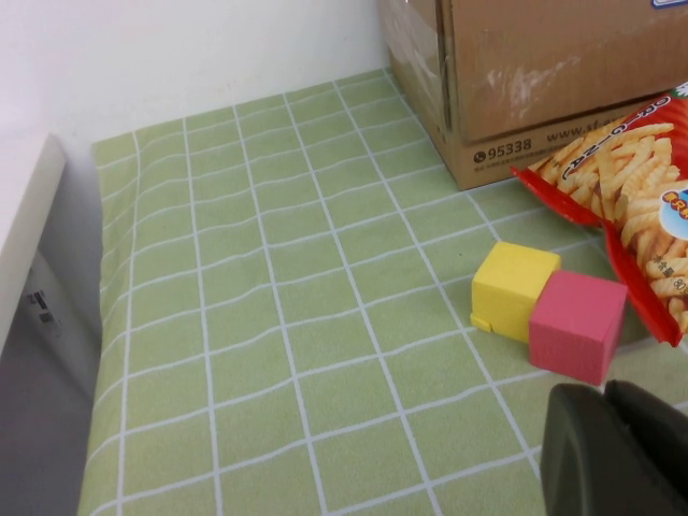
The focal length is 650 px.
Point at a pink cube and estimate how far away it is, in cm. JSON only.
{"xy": [576, 319], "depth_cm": 30.5}
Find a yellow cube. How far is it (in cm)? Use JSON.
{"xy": [514, 273], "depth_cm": 33.6}
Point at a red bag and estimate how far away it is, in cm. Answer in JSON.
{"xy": [619, 180], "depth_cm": 34.4}
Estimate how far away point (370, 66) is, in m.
0.625
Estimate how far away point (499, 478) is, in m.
0.292
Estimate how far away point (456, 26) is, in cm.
36.9
